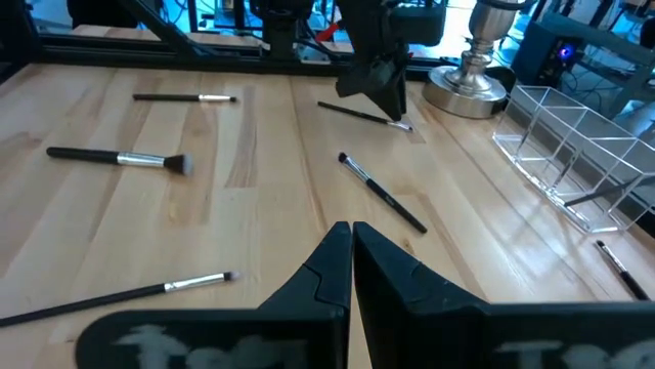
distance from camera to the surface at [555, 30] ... 285.0 centimetres.
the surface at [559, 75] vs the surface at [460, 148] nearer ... The surface at [460, 148].
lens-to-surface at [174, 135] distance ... 38.3 centimetres.
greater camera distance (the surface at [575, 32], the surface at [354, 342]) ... The surface at [575, 32].
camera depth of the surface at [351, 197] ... 33.9 centimetres.
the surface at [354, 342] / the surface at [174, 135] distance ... 29.8 centimetres.
